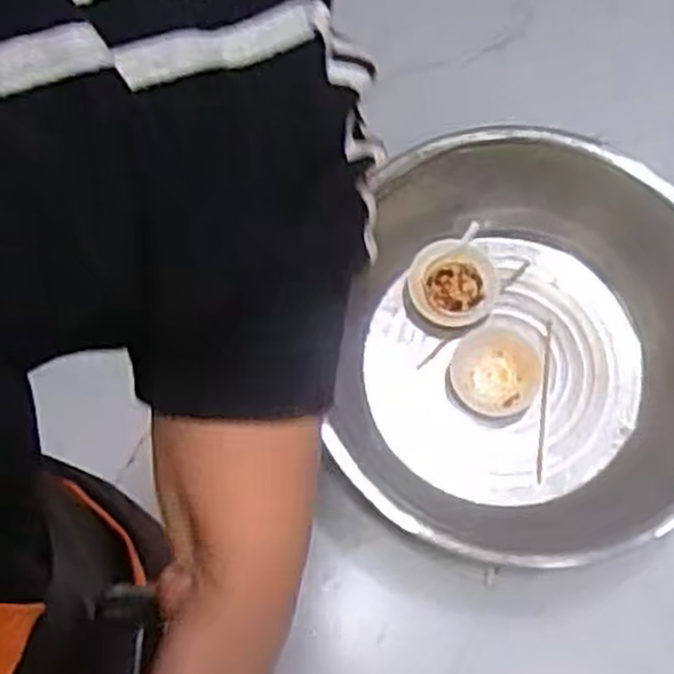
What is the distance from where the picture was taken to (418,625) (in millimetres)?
1219

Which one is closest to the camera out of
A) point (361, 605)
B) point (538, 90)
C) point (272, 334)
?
point (272, 334)

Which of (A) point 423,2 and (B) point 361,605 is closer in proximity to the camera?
(B) point 361,605

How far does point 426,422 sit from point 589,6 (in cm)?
79.6

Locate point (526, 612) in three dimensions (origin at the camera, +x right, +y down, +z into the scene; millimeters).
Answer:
(268, 388, 1220)

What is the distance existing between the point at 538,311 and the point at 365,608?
0.515 meters

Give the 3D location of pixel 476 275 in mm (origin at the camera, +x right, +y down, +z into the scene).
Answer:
(213, -94, 1329)

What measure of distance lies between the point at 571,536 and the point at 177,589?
87.6 cm

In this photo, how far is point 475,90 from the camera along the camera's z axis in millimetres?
1514

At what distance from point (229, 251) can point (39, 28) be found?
0.099 m

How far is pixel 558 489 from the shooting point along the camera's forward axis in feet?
4.115

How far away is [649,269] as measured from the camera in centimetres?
124.6

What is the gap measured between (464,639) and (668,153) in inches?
33.68

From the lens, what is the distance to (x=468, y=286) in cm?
133.1

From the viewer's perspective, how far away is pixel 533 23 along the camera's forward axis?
4.995ft

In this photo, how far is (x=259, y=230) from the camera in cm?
29.1

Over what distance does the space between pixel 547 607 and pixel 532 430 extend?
0.250 m

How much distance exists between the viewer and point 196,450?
319 mm

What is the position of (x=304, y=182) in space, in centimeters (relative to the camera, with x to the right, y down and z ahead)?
(-1.0, -5.1, 29.1)

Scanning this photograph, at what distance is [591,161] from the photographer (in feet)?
4.019

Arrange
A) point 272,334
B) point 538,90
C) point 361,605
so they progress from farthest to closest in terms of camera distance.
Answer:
point 538,90, point 361,605, point 272,334

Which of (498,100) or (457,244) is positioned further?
(498,100)
